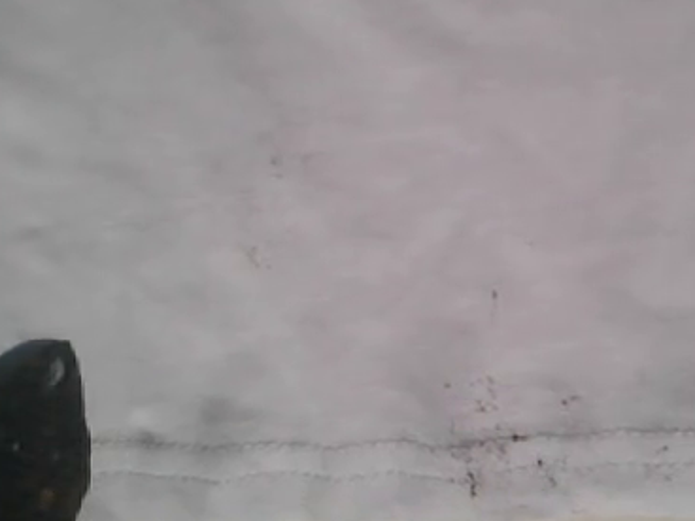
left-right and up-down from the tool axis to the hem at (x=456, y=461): 0.1 in to the right; 2.0 in down
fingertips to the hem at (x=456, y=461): 2.8 in
